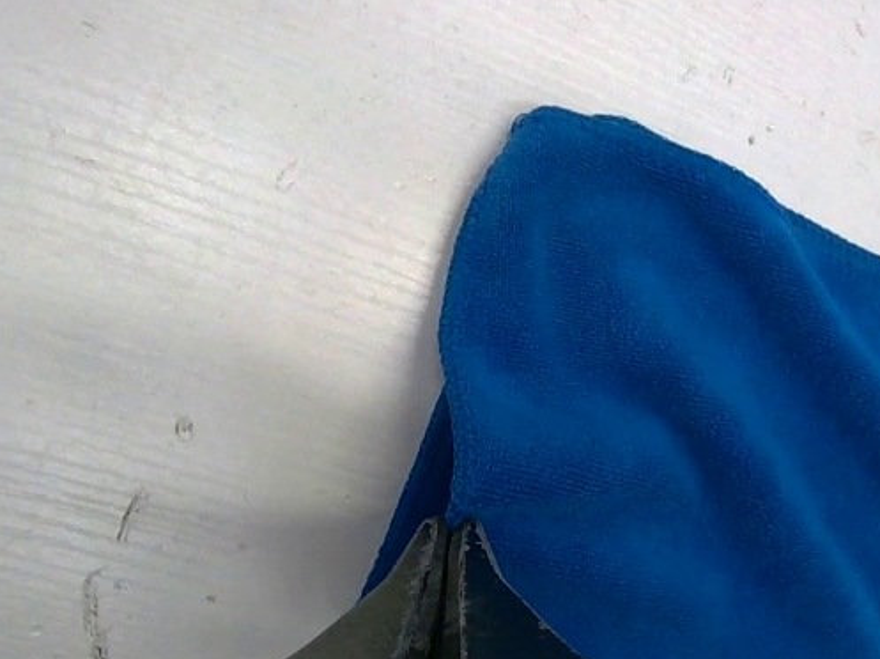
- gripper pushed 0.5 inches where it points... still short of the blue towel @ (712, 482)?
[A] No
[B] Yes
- B
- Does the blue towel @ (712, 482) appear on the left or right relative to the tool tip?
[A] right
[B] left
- A
